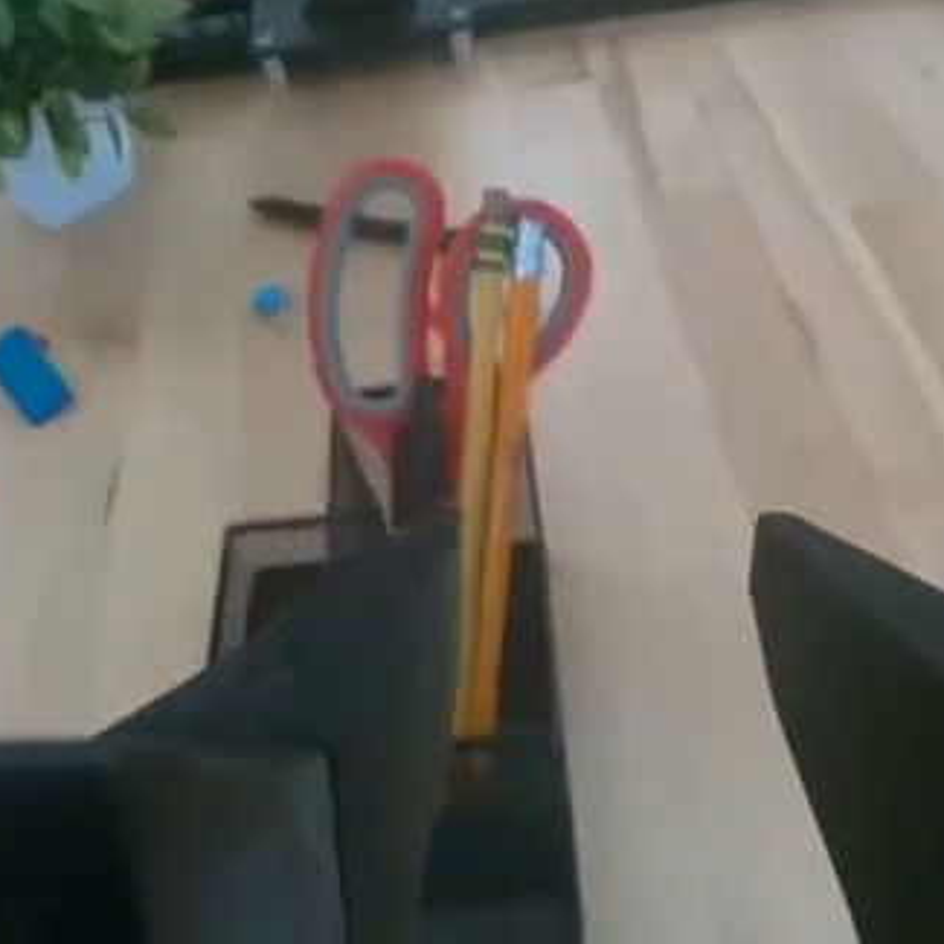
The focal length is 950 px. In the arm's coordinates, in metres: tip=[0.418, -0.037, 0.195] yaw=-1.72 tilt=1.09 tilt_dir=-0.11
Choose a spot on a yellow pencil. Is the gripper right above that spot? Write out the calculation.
Yellow pencil: pixel (477, 498)
Going straight down, the gripper lands: below the picture
Offset right in the picture ≈ -0.031 m
Offset up in the picture ≈ 0.092 m
Picture right, in the arm's axes = (cos(yaw), sin(yaw)) = (cos(-1.72), sin(-1.72)) = (-0.149, -0.989)
Picture up, in the arm's axes = (-sin(yaw), cos(yaw)) = (0.989, -0.149)
Move = offset right * picture right + offset up * picture up = -0.031 * (-0.149, -0.989) + 0.092 * (0.989, -0.149) = (0.096, 0.017) m
Target = tip + move = (0.418, -0.037) + (0.096, 0.017) = (0.514, -0.020) m
Length of the move = sqrt(0.096^2 + 0.017^2) = 0.097 m
Lined up (within 0.02 m)? 0.097 >= 0.02, so no
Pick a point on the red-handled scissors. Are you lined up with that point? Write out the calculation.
Red-handled scissors: pixel (431, 318)
Going straight down, the gripper lands: below the picture
Offset right in the picture ≈ -0.041 m
Offset up in the picture ≈ 0.131 m
Picture right, in the arm's axes = (cos(yaw), sin(yaw)) = (cos(-1.72), sin(-1.72)) = (-0.149, -0.989)
Picture up, in the arm's axes = (-sin(yaw), cos(yaw)) = (0.989, -0.149)
Move = offset right * picture right + offset up * picture up = -0.041 * (-0.149, -0.989) + 0.131 * (0.989, -0.149) = (0.136, 0.021) m
Target = tip + move = (0.418, -0.037) + (0.136, 0.021) = (0.554, -0.016) m
Length of the move = sqrt(0.136^2 + 0.021^2) = 0.138 m
Lined up (within 0.02 m)? 0.138 >= 0.02, so no
